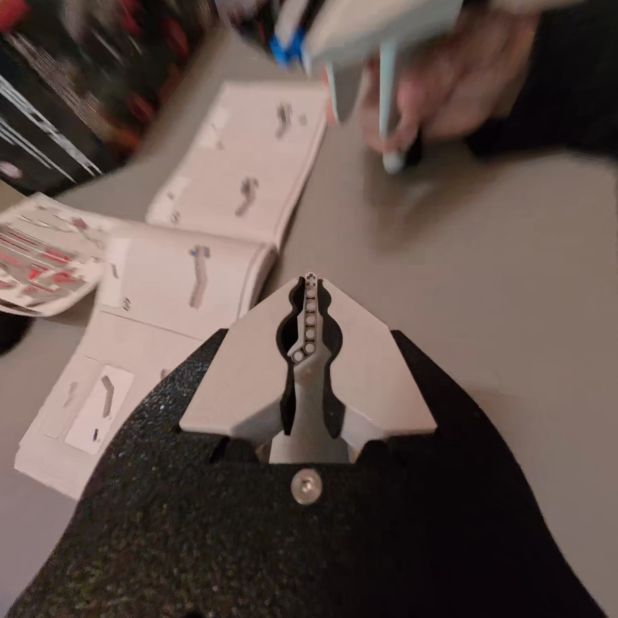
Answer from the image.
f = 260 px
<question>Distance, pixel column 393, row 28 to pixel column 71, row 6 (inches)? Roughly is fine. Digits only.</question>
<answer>11</answer>
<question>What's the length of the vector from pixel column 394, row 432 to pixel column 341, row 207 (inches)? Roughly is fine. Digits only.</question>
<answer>7</answer>
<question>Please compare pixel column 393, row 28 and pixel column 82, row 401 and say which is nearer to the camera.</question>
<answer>pixel column 393, row 28</answer>
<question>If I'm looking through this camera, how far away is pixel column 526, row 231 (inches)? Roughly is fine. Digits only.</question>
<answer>7</answer>
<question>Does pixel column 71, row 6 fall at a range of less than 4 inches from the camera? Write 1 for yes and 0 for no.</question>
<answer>0</answer>
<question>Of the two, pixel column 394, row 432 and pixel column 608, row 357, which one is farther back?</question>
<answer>pixel column 608, row 357</answer>
